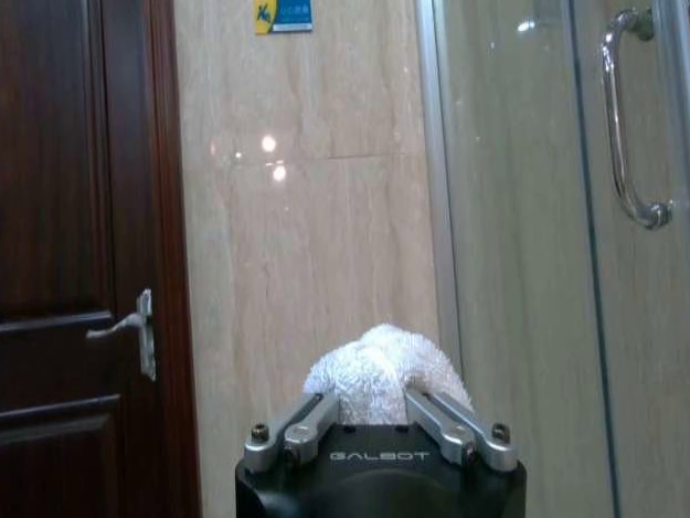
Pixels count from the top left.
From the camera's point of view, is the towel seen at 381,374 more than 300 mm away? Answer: No
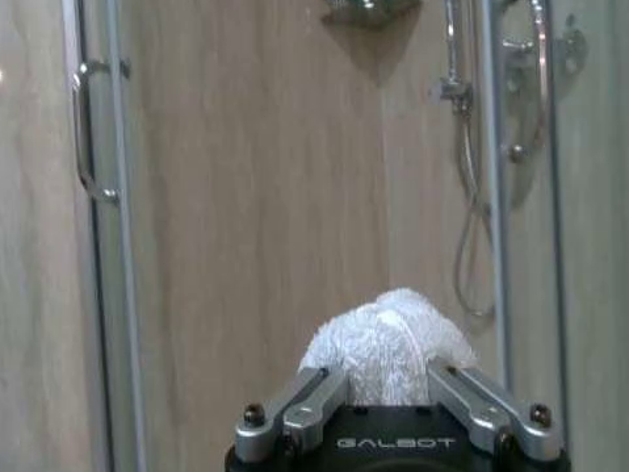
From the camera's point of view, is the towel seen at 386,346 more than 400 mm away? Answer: No
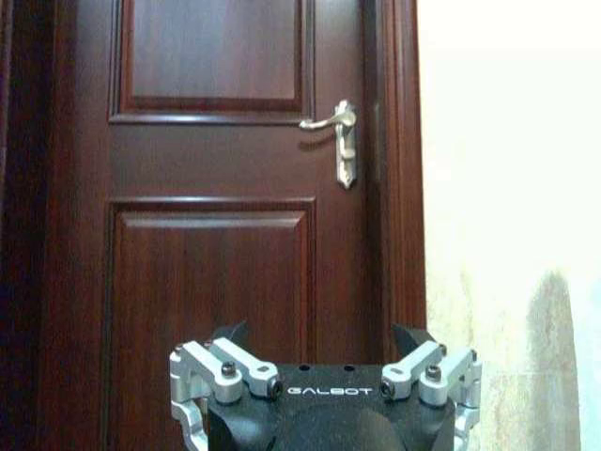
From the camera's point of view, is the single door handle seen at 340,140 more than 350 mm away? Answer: Yes
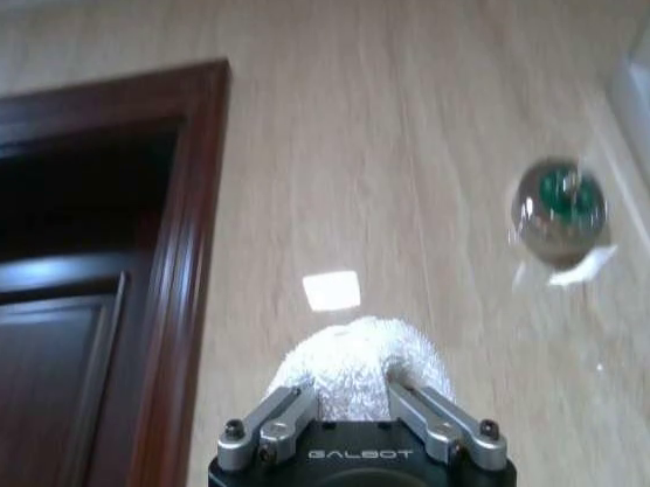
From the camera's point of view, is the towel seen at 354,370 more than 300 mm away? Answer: No
